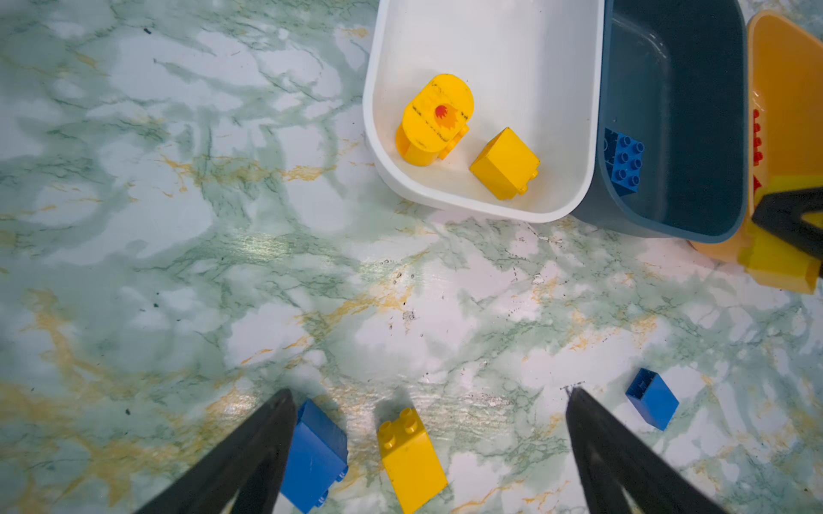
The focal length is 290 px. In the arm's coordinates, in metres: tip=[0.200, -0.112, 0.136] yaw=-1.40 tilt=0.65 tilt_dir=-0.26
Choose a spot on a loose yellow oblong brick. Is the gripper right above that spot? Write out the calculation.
Loose yellow oblong brick: pixel (412, 458)
Going straight down, the gripper lands at: (373, 332)
Offset right in the image ≈ 0.022 m
Offset up in the image ≈ -0.071 m
Image right, in the arm's axes = (cos(yaw), sin(yaw)) = (cos(-1.40), sin(-1.40)) = (0.170, -0.985)
Image up, in the arm's axes = (-sin(yaw), cos(yaw)) = (0.985, 0.170)
Move = offset right × image right + offset up × image up = 0.022 × (0.170, -0.985) + (-0.071) × (0.985, 0.170) = (-0.066, -0.034) m
New position = tip + move = (0.200, -0.112) + (-0.066, -0.034) = (0.134, -0.146) m
Length of the move = √((-0.066)² + (-0.034)²) = 0.074 m
Lined up (within 0.02 m)? 0.074 ≥ 0.02, so no
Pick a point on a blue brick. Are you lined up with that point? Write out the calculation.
Blue brick: pixel (316, 454)
Going straight down, the gripper lands at: (373, 332)
Offset right in the image ≈ -0.036 m
Offset up in the image ≈ -0.059 m
Image right, in the arm's axes = (cos(yaw), sin(yaw)) = (cos(-1.40), sin(-1.40)) = (0.170, -0.985)
Image up, in the arm's axes = (-sin(yaw), cos(yaw)) = (0.985, 0.170)
Move = offset right × image right + offset up × image up = -0.036 × (0.170, -0.985) + (-0.059) × (0.985, 0.170) = (-0.064, 0.025) m
New position = tip + move = (0.200, -0.112) + (-0.064, 0.025) = (0.136, -0.087) m
Length of the move = √((-0.064)² + 0.025²) = 0.069 m
Lined up (within 0.02 m)? 0.069 ≥ 0.02, so no
